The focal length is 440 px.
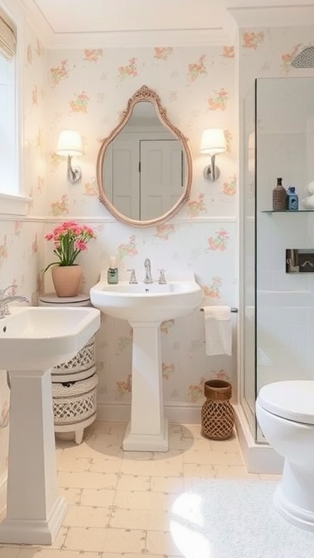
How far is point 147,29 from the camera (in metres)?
2.54

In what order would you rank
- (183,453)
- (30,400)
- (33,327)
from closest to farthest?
(30,400)
(33,327)
(183,453)

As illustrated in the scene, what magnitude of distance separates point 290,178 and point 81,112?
136cm

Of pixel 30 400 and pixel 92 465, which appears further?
pixel 92 465

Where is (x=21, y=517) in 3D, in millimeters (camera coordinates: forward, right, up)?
(1809, -536, -930)

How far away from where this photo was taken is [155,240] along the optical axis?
278 centimetres

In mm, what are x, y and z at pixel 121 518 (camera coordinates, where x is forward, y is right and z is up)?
(1951, -150, -1004)

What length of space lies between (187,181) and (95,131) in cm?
67

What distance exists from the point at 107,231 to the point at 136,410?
1086 millimetres

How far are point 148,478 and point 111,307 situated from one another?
849 millimetres

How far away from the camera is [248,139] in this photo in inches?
97.5

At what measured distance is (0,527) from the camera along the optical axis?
181 centimetres

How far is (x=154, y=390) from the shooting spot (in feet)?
8.28

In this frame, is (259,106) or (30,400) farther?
(259,106)

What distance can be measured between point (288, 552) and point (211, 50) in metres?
2.61

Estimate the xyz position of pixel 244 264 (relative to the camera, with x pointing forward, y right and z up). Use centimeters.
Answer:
(261, 51, 9)

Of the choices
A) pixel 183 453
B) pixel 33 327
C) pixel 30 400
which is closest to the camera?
pixel 30 400

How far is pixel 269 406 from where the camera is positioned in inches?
76.5

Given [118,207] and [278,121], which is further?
[118,207]

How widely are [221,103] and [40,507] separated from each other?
234 cm

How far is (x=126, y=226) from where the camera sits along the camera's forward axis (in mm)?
2781

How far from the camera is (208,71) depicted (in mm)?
2668

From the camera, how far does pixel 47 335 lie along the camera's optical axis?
207 centimetres
